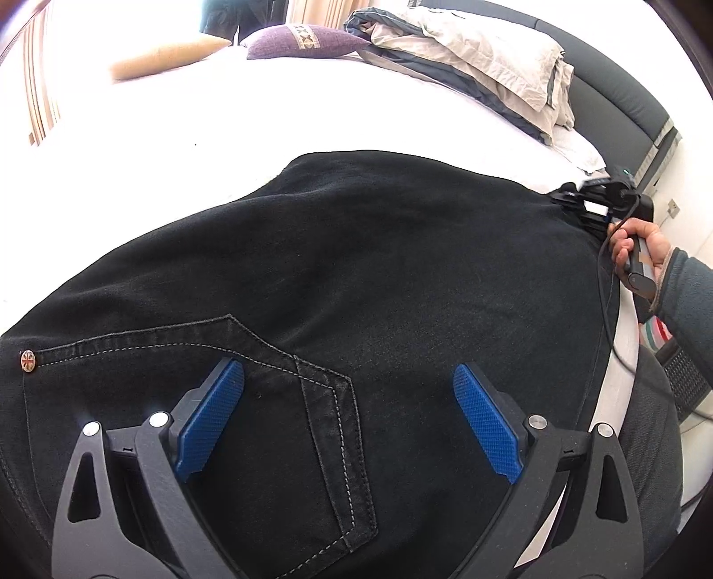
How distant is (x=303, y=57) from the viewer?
0.61m

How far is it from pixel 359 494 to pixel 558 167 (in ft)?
2.83

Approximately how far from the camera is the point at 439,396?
0.381 feet

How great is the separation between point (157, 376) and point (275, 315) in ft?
0.21

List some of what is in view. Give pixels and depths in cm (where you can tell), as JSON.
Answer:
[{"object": "black cable", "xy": [608, 332]}, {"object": "copper rivet", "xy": [28, 360]}, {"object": "black pants", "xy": [356, 276], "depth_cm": 14.0}, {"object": "bed", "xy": [222, 147]}, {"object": "dark headboard", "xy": [614, 98]}, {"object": "dark sleeve", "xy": [686, 307]}]

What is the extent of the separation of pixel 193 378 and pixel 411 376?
0.10m

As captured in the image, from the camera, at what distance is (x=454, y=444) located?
10.5 cm

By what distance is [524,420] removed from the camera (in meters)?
0.07

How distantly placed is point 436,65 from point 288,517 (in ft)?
3.61

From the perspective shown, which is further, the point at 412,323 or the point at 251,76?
the point at 251,76

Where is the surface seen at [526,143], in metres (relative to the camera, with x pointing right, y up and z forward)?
(0.488, 0.412, 0.568)

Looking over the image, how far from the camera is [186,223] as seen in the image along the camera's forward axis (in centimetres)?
12.2

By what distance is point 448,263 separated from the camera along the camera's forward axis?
157mm

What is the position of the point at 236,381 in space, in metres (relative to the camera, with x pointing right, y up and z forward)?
(-0.046, -0.037, 0.101)

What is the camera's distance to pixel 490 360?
12.7cm

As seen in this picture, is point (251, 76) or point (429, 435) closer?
point (429, 435)

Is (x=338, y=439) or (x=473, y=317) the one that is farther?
(x=473, y=317)

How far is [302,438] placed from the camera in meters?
0.10
